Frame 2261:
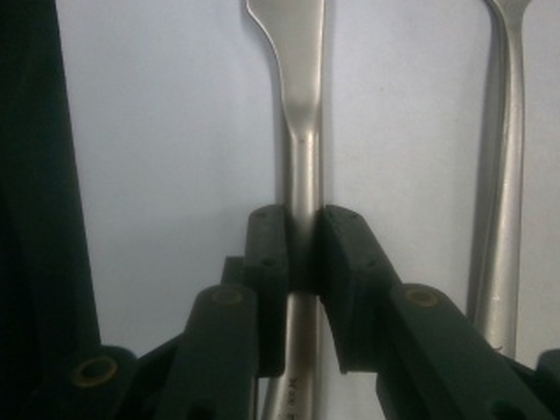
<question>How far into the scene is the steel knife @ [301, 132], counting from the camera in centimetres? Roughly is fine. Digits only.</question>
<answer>11</answer>
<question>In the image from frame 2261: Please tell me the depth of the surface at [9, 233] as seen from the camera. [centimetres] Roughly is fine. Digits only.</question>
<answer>11</answer>
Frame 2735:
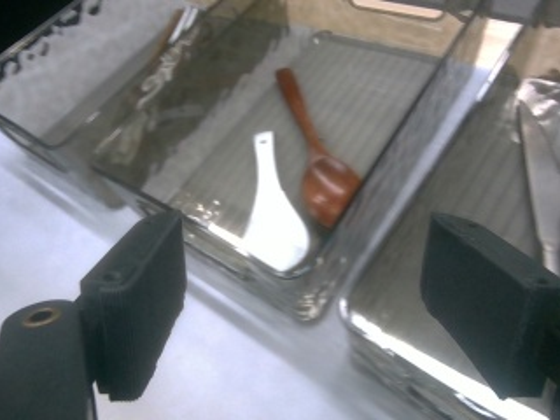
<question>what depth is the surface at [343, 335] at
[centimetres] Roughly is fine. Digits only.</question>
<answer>22</answer>
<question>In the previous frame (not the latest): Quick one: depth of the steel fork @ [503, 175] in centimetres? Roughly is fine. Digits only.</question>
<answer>11</answer>
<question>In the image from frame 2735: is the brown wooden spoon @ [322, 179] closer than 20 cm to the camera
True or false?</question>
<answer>False.</answer>
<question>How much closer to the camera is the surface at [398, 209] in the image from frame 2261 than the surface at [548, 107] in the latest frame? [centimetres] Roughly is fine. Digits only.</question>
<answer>17</answer>
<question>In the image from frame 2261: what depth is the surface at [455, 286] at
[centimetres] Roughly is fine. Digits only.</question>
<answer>11</answer>
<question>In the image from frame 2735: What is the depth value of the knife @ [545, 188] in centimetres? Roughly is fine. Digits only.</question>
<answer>24</answer>
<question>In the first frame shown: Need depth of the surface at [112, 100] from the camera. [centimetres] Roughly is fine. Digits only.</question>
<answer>11</answer>
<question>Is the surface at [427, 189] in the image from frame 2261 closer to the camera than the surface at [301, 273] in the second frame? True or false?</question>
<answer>True.</answer>
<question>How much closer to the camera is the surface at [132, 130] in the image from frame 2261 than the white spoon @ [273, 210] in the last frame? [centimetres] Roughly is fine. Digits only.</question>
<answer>15</answer>
